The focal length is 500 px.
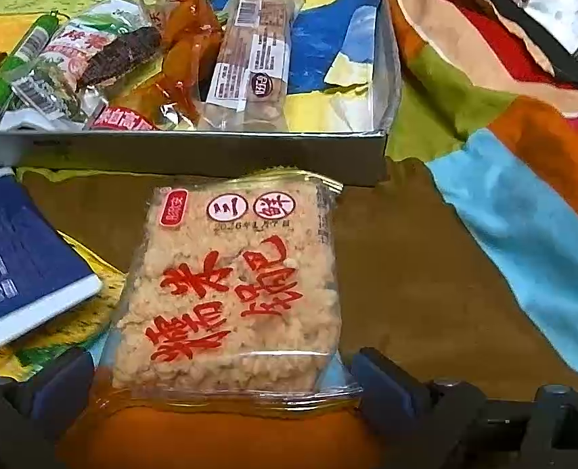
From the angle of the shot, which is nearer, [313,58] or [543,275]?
[543,275]

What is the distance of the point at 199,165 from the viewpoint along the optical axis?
0.23m

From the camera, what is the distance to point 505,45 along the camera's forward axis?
27.0 centimetres

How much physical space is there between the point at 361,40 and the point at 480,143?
104mm

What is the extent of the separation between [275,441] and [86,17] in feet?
0.97

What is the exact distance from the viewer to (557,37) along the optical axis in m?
0.28

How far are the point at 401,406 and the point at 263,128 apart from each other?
0.15 metres

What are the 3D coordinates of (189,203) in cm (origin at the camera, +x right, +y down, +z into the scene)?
(-3.6, -1.2, 18.2)

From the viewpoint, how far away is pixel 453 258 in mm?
195

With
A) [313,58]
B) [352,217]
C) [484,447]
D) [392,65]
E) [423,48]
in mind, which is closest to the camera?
[484,447]

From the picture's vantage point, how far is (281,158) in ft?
0.74

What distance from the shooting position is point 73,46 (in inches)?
10.83

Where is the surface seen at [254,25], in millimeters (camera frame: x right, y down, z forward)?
(-18, -119, 272)

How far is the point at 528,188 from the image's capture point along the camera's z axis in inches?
7.52

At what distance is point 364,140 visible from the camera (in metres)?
0.22

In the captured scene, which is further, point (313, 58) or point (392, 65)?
point (313, 58)

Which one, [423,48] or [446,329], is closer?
[446,329]

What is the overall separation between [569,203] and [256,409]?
130 millimetres

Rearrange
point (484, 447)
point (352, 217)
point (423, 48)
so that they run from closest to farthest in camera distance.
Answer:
point (484, 447) → point (352, 217) → point (423, 48)

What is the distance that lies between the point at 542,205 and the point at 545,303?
0.04 metres

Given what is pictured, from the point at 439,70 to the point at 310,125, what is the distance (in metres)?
0.08

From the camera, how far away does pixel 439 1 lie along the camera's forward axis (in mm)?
295

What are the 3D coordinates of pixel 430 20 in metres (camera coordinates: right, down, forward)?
(0.090, -0.131, 0.284)
